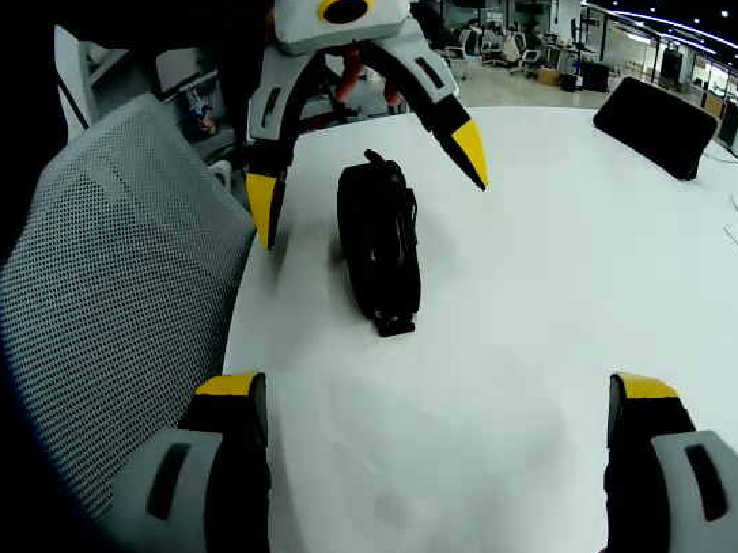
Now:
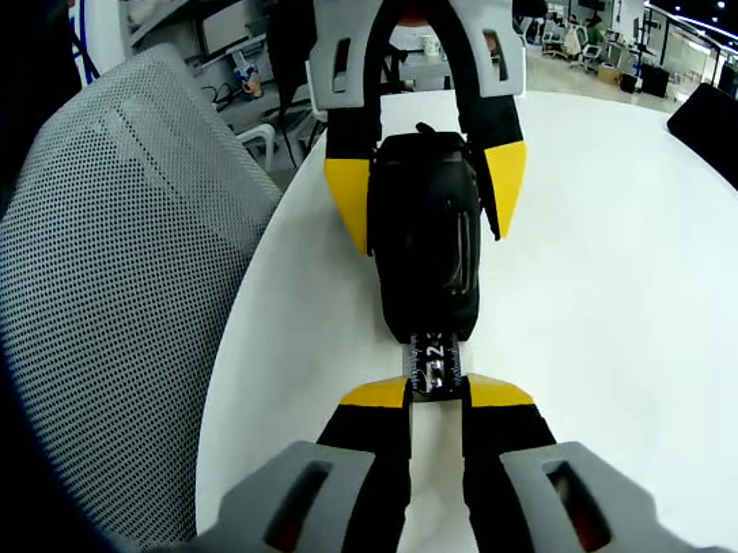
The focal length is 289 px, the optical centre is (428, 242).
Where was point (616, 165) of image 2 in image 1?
[542, 164]
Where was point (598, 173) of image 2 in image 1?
[525, 173]
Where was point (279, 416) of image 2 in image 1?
[285, 396]
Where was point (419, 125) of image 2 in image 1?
[367, 153]
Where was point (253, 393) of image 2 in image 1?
hidden
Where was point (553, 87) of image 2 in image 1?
[495, 95]
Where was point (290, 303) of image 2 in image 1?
[281, 308]
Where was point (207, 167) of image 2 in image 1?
[193, 203]
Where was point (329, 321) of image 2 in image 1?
[315, 316]
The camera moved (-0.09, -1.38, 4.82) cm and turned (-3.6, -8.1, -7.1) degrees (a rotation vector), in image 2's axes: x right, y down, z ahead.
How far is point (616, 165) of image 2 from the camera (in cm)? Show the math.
Same point in image 1: (542, 164)
Lens distortion: too large to triangulate
Depth ~ 25.9 cm
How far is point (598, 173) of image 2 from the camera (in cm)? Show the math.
Same point in image 1: (525, 173)
Lens distortion: too large to triangulate
Depth ~ 24.7 cm
